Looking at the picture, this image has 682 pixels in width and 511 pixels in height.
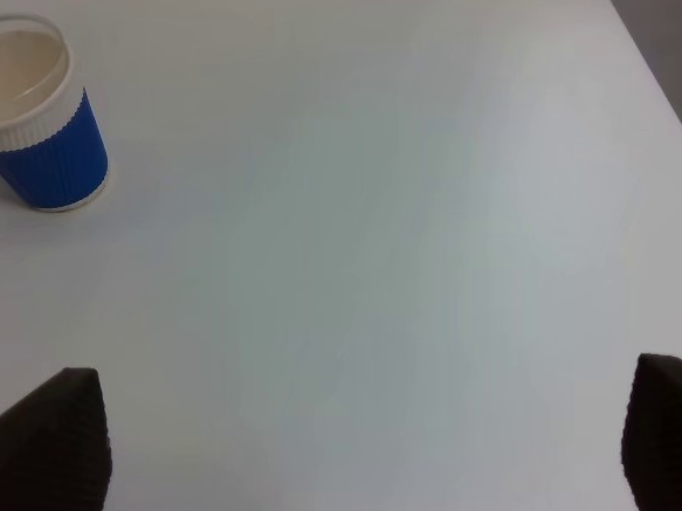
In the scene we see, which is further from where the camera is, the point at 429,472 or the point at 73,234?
the point at 73,234

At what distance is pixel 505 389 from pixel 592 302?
0.075m

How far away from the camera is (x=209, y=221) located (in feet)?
1.449

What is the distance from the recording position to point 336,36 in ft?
1.786

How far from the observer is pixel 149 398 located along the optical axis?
1.221 ft

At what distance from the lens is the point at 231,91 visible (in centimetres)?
51.3

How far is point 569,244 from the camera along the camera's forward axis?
0.416m

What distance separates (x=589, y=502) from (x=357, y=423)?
0.114 m

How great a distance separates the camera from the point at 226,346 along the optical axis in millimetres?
388

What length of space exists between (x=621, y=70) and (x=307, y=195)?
246 mm

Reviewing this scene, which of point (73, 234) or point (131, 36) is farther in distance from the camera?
point (131, 36)

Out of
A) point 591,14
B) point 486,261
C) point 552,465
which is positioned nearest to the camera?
point 552,465

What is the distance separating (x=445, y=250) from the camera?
1.374 ft

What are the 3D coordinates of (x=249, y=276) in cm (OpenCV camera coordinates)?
(-5.4, 1.2, 41.5)

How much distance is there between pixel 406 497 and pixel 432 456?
24mm

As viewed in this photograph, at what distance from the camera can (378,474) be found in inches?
13.45

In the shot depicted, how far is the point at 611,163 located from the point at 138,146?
31.3 centimetres

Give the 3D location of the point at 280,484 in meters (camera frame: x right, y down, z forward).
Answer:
(-0.029, 0.110, 0.342)

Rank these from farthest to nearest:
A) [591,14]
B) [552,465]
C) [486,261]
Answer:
[591,14] > [486,261] > [552,465]

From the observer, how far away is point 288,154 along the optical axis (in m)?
0.472

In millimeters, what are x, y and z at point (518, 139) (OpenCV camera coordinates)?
(118, -77, 469)

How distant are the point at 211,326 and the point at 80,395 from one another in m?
0.292

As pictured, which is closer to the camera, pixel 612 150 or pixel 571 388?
pixel 571 388
